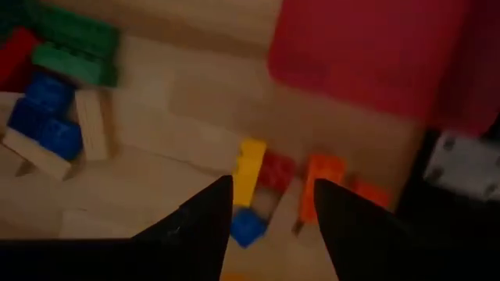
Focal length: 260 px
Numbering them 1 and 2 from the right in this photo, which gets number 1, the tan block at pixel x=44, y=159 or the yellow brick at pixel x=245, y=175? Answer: the yellow brick
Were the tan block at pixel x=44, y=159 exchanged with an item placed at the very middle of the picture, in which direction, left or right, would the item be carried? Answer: left
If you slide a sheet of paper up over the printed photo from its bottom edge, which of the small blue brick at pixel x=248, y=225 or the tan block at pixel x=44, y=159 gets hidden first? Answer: the small blue brick
